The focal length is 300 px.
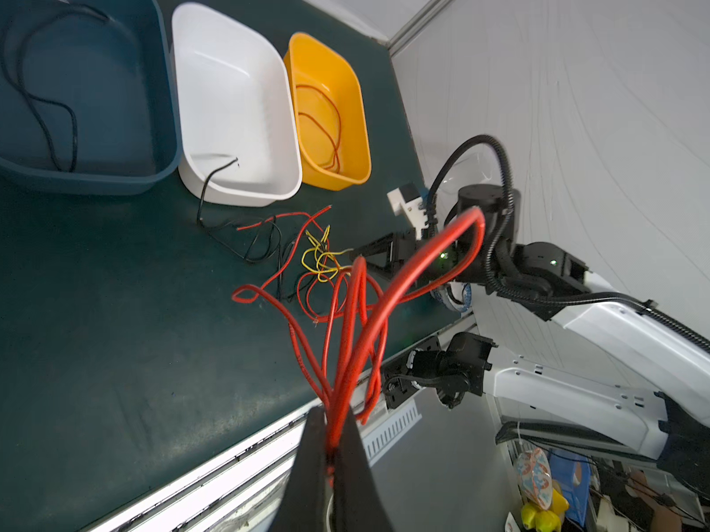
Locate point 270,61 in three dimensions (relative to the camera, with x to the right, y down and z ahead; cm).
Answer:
(-13.2, -29.5, 43.9)

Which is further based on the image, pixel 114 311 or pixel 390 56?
pixel 390 56

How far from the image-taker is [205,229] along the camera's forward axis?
37.0cm

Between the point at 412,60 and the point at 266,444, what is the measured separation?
3.056 ft

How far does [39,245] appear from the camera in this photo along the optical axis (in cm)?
25.4

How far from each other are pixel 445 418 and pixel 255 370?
44.1 centimetres

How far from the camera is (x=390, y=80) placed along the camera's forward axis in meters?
0.801

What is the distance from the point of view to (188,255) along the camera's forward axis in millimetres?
350

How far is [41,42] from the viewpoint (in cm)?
27.6

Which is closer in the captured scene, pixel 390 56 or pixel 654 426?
pixel 654 426

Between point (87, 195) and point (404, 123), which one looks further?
point (404, 123)

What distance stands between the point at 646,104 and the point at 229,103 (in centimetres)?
71.5

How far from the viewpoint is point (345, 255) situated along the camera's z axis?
0.543 m

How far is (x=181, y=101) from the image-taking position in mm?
374

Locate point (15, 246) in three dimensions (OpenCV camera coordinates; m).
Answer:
(-0.313, -0.017, 0.242)

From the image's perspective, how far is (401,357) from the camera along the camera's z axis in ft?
1.929

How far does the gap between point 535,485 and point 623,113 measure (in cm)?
76.5

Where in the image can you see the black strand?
(200, 202)
